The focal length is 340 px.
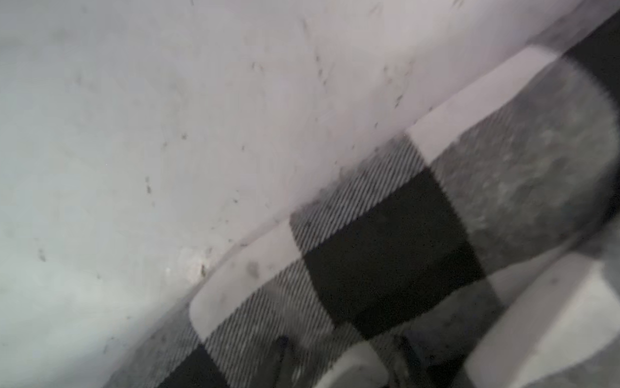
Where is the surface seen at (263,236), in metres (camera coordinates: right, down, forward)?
(-0.013, 0.011, 0.103)

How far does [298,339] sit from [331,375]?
0.50 inches

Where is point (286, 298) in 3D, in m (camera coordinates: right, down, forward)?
(-0.006, 0.027, 0.098)

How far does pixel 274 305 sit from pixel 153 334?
4.5 cm

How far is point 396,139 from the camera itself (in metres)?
0.093

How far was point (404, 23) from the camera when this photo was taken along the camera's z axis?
3.41 inches

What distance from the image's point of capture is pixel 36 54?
9.6 centimetres

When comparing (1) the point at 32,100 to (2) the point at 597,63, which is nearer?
(2) the point at 597,63

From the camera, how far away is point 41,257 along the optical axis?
4.39 inches

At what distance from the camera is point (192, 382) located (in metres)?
0.105

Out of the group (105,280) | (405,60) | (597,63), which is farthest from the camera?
(105,280)

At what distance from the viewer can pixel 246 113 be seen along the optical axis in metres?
0.096

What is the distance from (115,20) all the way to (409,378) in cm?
11.1

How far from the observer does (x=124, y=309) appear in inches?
4.54

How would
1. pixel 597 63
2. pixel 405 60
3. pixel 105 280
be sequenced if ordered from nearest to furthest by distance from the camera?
pixel 597 63 < pixel 405 60 < pixel 105 280

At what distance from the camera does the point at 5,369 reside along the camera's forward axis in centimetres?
12.3

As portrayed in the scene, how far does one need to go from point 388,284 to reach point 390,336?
0.014 m

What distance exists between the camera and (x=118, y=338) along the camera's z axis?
0.389ft

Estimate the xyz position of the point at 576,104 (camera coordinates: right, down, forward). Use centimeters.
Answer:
(6.0, -1.9, 6.9)

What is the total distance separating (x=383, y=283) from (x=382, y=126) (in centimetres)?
4.1

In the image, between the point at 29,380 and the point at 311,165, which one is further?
the point at 29,380

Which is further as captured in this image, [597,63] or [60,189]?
[60,189]

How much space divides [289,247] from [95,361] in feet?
0.248
